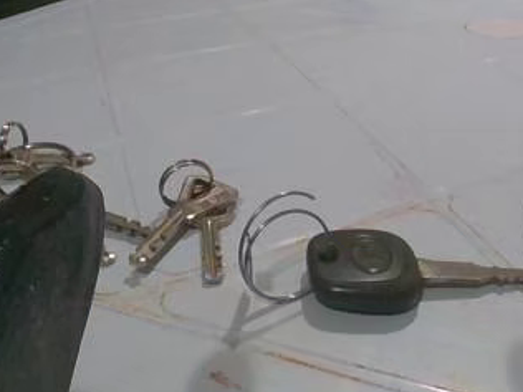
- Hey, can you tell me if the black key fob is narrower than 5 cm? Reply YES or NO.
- YES.
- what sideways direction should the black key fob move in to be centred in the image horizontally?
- Left.
